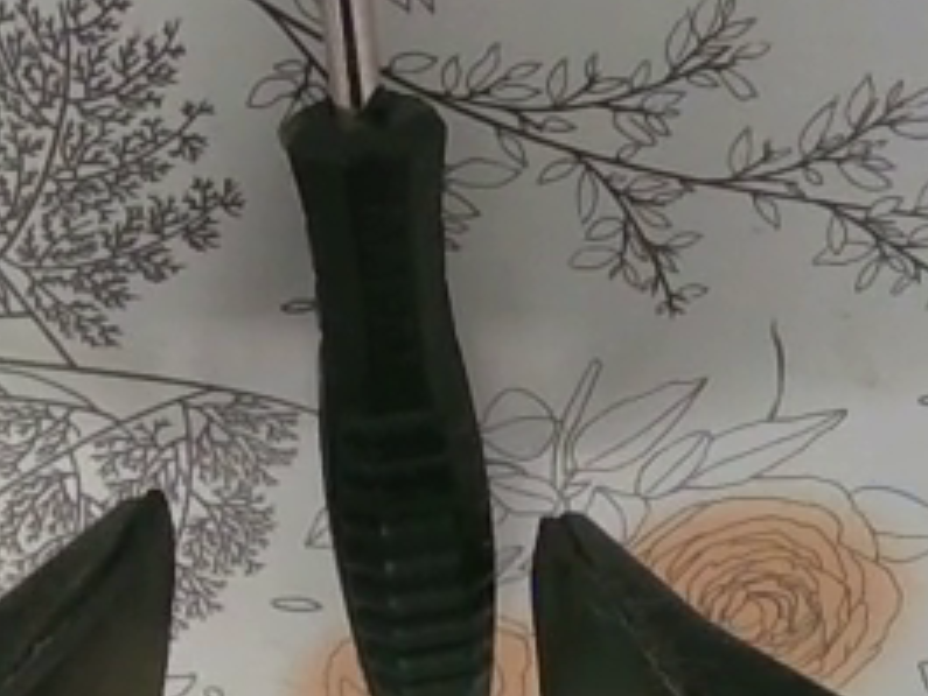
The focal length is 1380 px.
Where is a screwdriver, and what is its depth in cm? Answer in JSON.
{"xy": [400, 435], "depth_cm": 14.0}
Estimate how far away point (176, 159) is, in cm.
14.1
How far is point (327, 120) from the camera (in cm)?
13.2
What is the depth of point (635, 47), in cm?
13.6
